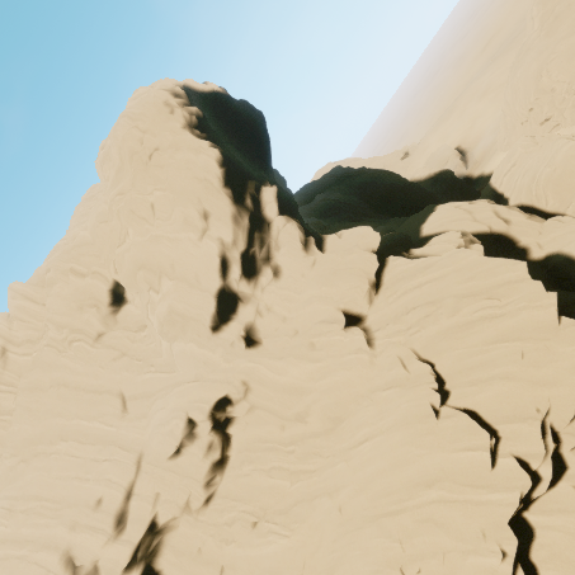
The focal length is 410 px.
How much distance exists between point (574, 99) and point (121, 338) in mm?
65889

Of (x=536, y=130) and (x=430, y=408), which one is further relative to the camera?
(x=536, y=130)

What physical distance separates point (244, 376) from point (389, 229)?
54.2ft

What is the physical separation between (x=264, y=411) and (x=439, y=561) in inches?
459

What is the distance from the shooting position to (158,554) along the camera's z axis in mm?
24985

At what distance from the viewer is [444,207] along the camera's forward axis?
33912 mm

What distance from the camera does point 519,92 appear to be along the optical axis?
6148 cm

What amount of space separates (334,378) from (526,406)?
355 inches

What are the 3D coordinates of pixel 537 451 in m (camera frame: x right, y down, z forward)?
(9.88, 6.46, 16.44)

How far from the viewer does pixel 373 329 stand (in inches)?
931

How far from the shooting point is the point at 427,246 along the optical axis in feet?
88.9

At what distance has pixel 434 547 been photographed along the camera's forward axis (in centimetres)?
1658

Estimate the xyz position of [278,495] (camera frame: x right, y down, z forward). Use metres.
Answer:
(-0.55, 11.88, 23.36)

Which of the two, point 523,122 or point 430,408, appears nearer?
point 430,408

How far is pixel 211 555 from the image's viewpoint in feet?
81.8

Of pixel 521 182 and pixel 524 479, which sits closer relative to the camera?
pixel 524 479

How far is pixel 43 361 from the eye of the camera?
3085cm

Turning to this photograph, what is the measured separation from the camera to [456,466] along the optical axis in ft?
56.1

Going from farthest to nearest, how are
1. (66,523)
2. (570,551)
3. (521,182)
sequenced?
(521,182) → (66,523) → (570,551)

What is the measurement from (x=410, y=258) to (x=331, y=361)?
8844mm

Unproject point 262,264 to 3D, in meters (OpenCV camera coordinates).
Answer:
(-1.66, -1.50, 25.90)

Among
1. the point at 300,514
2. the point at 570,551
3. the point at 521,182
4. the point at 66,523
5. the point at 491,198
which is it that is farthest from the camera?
the point at 491,198

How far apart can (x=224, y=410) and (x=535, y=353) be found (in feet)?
54.9
